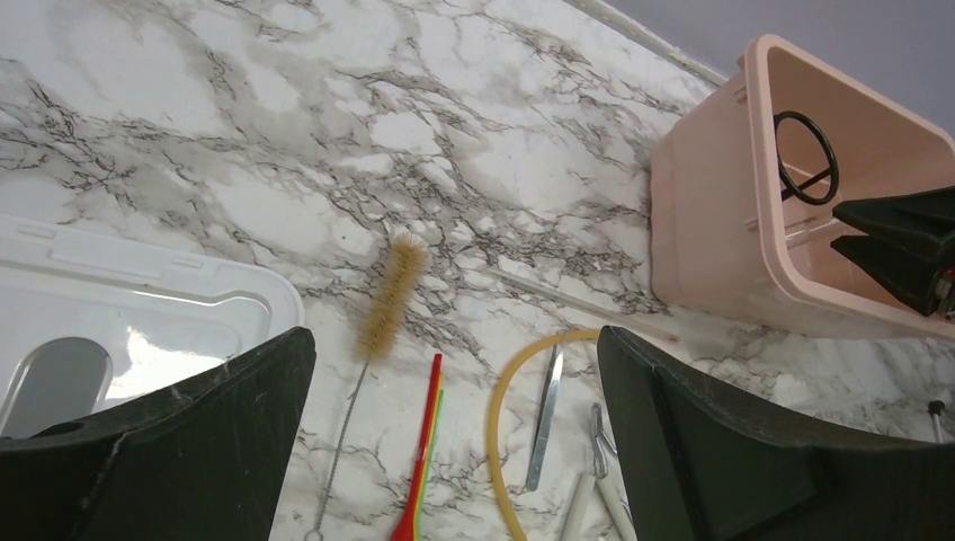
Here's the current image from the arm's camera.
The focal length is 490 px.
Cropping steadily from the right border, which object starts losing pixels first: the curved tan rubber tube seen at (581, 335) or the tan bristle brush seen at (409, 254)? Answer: The curved tan rubber tube.
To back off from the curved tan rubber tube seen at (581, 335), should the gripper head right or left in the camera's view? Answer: Left.
